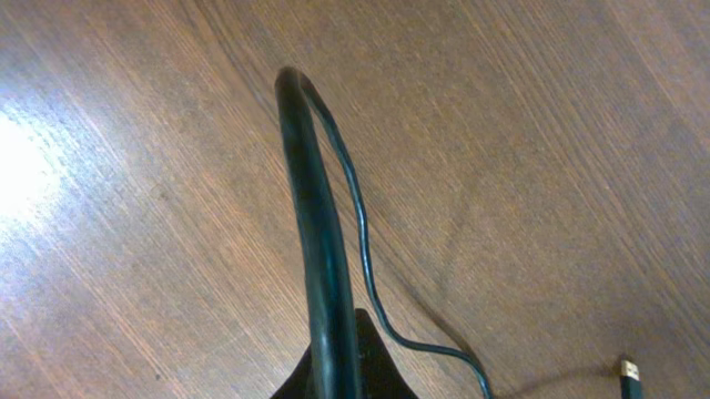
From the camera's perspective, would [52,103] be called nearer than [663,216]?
Yes

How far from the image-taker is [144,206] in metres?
0.262

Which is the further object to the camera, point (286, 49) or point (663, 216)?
point (663, 216)

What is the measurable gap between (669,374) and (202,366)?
1.214 feet

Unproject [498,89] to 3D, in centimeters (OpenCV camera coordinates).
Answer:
(11.1, -8.7, 28.0)

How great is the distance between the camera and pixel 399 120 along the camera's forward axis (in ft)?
0.901

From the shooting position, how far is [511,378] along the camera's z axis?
281 millimetres

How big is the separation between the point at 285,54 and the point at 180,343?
8.98 inches

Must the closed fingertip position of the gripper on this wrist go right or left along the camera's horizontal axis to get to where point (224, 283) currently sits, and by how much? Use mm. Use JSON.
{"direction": "left", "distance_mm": 96}

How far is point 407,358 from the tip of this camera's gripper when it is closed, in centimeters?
20.5

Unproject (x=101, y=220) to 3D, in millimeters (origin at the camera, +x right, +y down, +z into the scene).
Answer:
(-185, 15, 260)

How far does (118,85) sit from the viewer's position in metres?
0.260

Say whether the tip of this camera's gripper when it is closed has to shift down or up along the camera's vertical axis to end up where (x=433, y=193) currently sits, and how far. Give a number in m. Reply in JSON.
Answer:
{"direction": "up", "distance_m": 0.039}

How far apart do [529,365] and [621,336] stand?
80mm

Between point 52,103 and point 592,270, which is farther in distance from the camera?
point 592,270

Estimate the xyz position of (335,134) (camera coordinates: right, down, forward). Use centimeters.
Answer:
(-1.5, -4.9, 27.1)

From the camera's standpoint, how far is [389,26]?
27.4cm

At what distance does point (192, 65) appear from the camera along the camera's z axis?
0.866ft

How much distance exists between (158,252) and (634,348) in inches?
14.95

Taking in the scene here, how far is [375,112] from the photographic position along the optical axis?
0.273 m

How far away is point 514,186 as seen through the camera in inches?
11.05

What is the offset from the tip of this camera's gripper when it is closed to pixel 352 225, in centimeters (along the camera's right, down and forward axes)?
(-0.2, -1.5, 17.7)

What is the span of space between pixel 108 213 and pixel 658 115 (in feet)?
1.422

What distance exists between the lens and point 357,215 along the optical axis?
0.272 m

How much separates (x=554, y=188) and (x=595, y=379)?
0.157 meters
